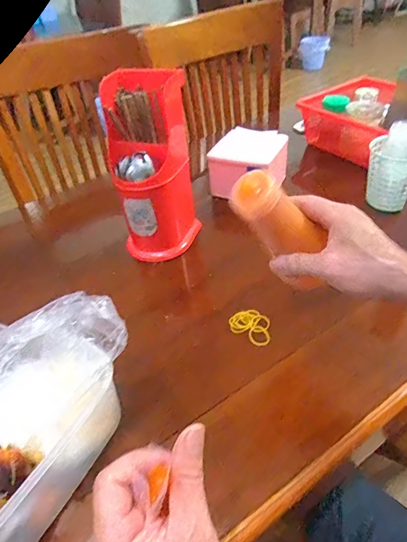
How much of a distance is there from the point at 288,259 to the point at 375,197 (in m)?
0.413

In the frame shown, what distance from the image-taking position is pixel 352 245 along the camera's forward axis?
1.162 ft

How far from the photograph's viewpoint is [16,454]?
38.8 centimetres

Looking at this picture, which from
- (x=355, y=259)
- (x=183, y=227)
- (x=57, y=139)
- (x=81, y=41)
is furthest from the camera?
(x=57, y=139)

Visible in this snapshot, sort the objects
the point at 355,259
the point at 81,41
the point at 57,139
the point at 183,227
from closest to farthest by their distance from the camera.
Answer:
the point at 355,259
the point at 183,227
the point at 81,41
the point at 57,139

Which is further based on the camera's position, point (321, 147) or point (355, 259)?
point (321, 147)

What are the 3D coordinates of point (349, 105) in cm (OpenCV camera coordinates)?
(30.2, -34.2, 81.2)

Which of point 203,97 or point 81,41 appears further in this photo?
point 203,97

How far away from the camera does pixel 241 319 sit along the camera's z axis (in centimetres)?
55.8

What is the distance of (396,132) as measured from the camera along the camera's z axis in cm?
65.6

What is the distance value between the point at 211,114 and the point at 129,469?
3.219ft

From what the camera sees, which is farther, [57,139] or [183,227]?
[57,139]

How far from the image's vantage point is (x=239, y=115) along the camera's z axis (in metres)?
1.118

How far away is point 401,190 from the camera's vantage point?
2.194ft

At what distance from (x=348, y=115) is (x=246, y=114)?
1.274ft

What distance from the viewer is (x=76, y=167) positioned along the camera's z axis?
41.18 inches

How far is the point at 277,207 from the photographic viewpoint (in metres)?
0.367

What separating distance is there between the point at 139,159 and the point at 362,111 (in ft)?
1.626

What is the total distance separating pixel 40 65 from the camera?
0.882m

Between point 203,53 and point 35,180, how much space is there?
0.540m

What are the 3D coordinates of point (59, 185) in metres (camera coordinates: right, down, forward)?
(-0.386, -0.230, 1.052)

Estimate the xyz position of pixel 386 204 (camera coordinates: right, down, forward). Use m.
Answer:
(0.331, -0.119, 0.710)

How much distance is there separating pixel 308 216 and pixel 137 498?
288mm
